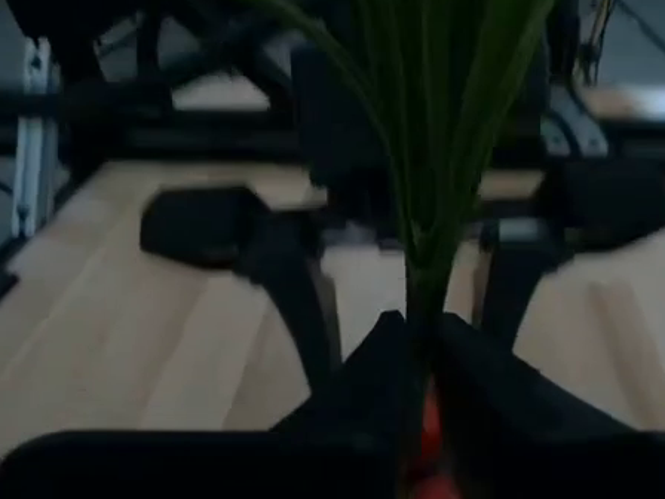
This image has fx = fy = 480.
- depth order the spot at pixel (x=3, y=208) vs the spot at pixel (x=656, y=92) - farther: spot at pixel (x=656, y=92)
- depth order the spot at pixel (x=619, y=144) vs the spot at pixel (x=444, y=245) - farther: spot at pixel (x=619, y=144)
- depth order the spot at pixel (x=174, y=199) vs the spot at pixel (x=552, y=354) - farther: spot at pixel (x=552, y=354)
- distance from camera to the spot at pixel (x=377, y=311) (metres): 0.301
